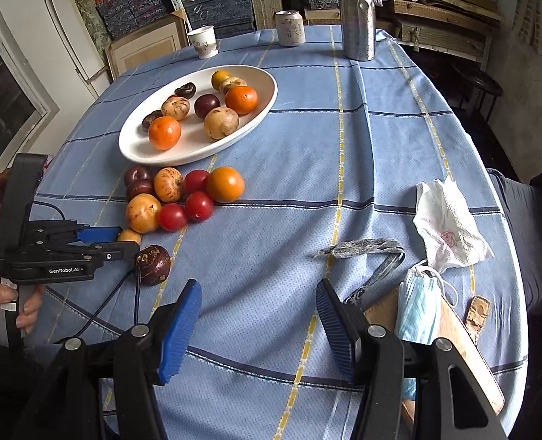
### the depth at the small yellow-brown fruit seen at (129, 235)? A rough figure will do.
~0.23 m

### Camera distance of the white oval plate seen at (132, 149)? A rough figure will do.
~0.31 m

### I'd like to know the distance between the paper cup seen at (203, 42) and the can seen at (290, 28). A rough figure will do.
~0.22 m

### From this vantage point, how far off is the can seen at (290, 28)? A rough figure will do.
~0.43 m

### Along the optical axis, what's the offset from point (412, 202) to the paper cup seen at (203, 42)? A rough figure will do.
~0.26 m

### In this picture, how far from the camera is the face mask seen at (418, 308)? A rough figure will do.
~0.14 m

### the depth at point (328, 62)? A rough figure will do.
~0.41 m

